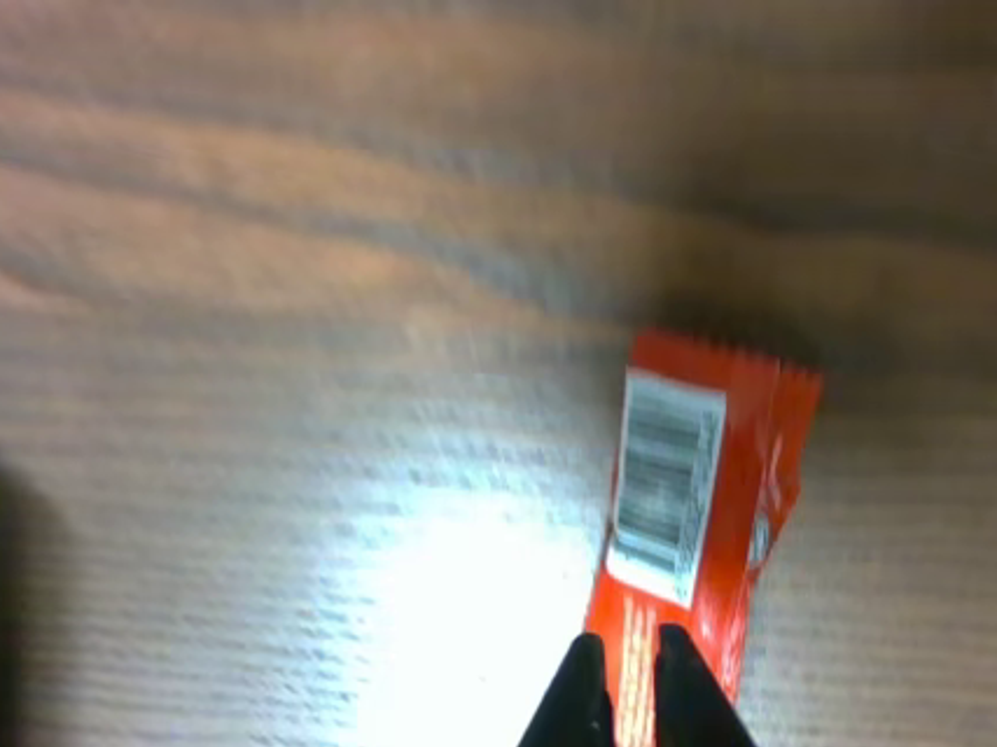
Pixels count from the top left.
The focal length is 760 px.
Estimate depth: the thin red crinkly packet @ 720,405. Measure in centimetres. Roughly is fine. About 12 centimetres.
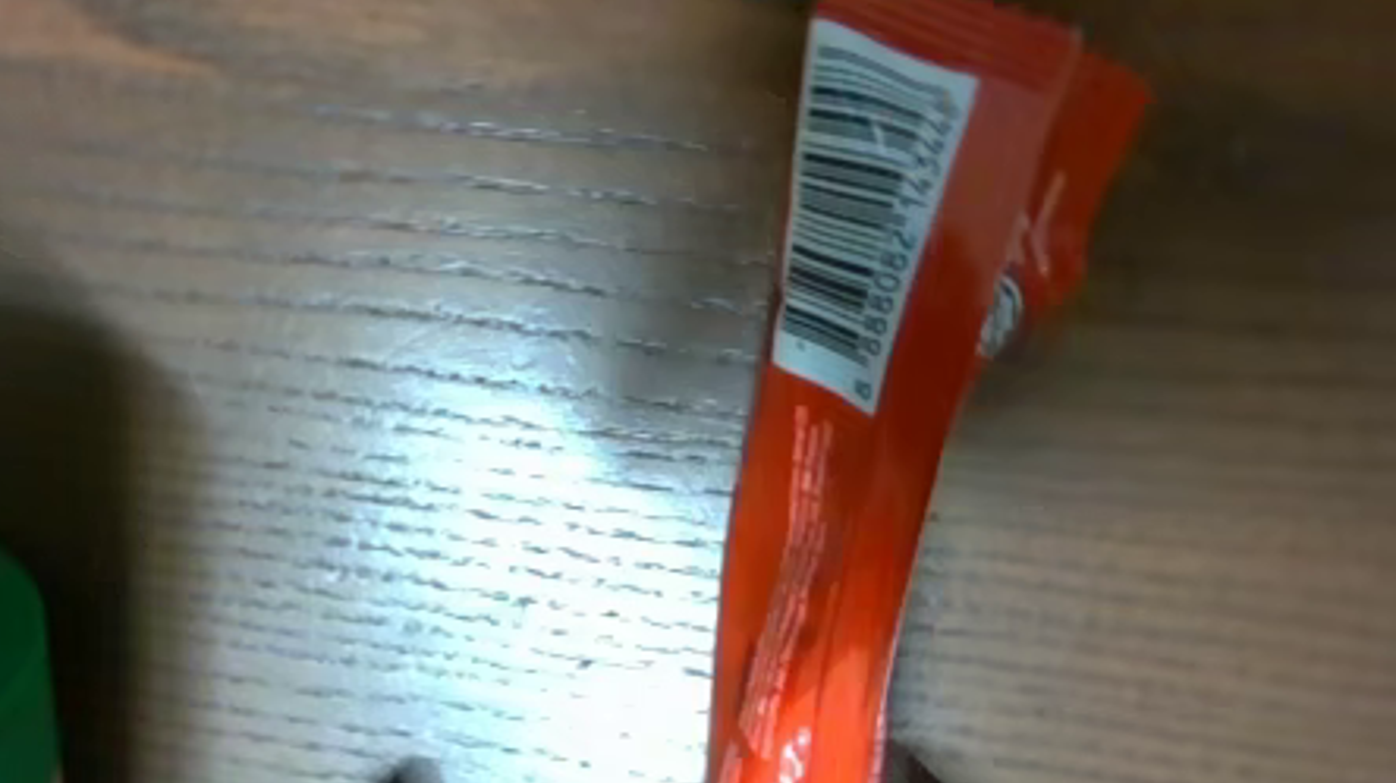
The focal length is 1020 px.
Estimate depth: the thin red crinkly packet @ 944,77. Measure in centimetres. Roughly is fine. About 9 centimetres.
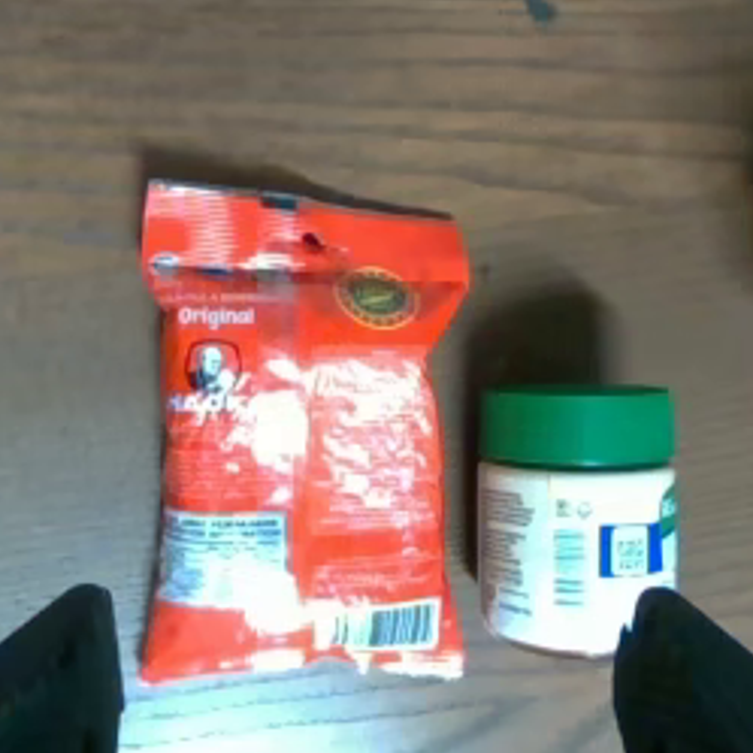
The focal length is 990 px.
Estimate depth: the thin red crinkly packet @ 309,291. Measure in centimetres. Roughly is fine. About 33 centimetres.
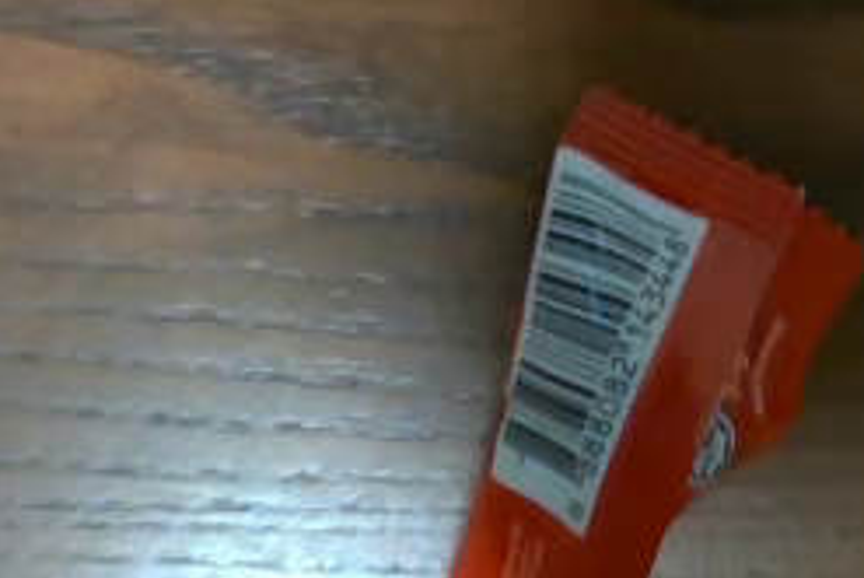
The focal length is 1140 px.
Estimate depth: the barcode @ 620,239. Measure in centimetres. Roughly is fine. About 11 centimetres.
